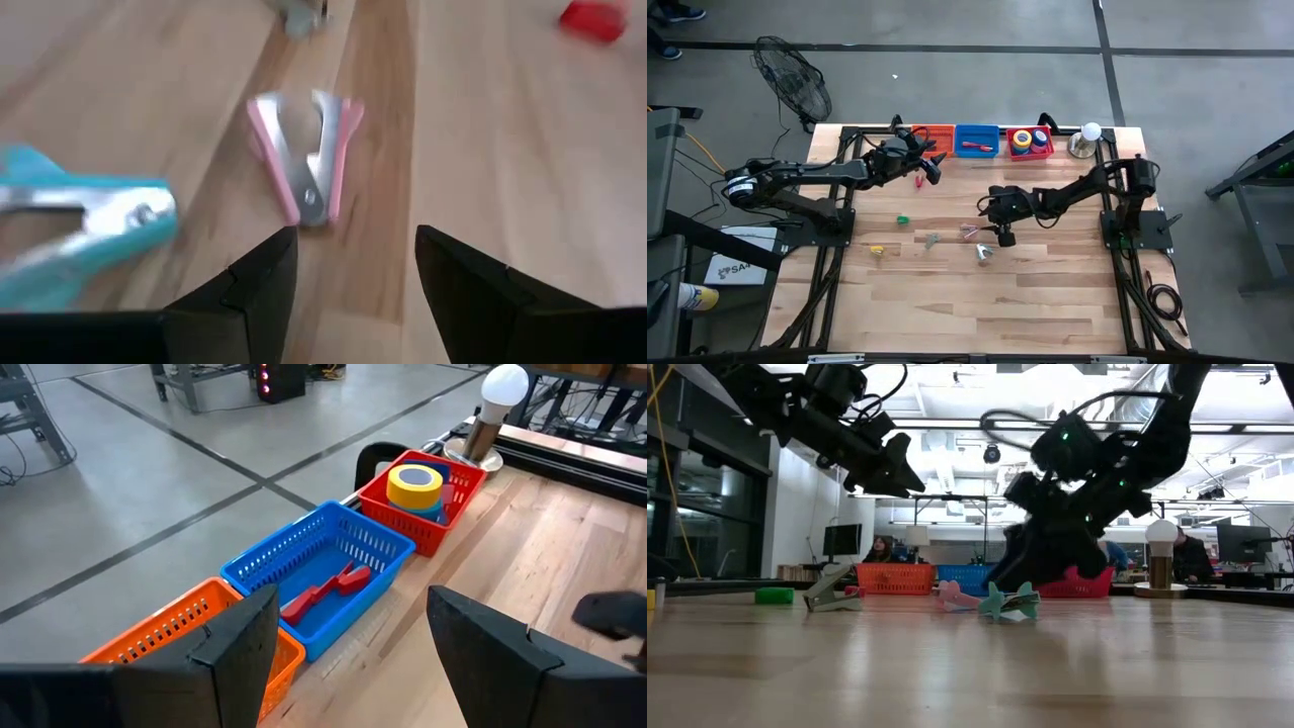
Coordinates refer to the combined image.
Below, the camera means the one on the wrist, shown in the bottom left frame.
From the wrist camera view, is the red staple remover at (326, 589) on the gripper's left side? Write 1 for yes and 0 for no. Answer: 1
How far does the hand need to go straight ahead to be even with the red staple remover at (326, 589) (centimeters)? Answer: To be level with the red staple remover at (326, 589), the gripper must still advance 20.2 cm.
